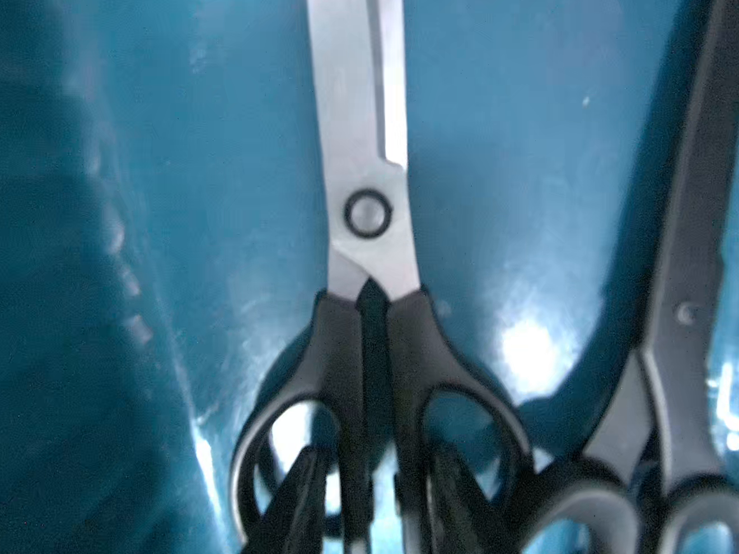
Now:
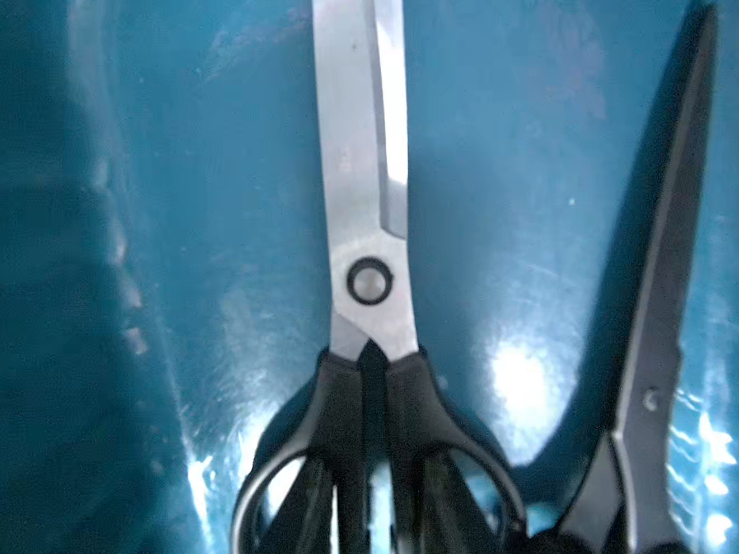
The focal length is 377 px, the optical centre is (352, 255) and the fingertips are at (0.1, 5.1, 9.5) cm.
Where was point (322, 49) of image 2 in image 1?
out of view
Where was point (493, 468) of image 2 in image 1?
[497, 408]
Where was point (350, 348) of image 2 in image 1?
[349, 287]
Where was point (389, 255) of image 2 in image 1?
[388, 185]
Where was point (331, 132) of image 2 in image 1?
[325, 60]
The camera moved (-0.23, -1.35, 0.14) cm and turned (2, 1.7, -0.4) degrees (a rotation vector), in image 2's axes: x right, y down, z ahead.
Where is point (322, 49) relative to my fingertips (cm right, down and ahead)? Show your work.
Same point in image 1: out of view, so can't triangulate
Depth by eye ≈ 8.4 cm
Right of the camera ≈ -0.7 cm
Down from the camera ≈ -4.3 cm
Offset = (right, down, depth) - fingertips = (-0.7, -4.3, 8.4) - (0.1, 5.1, 9.5) = (-0.8, -9.4, -1.1) cm
If I closed now, would that point be between the fingertips? no
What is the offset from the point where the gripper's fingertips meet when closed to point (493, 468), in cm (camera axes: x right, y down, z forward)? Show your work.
Same point in image 1: (497, 408)
Lens distortion: small, but non-square pixels can throw off triangulation
Depth by eye ≈ 8.9 cm
Right of the camera ≈ 3.3 cm
Down from the camera ≈ 4.7 cm
Offset = (right, down, depth) - fingertips = (3.3, 4.7, 8.9) - (0.1, 5.1, 9.5) = (3.2, -0.4, -0.6) cm
If I closed now, would that point be between the fingertips? maybe
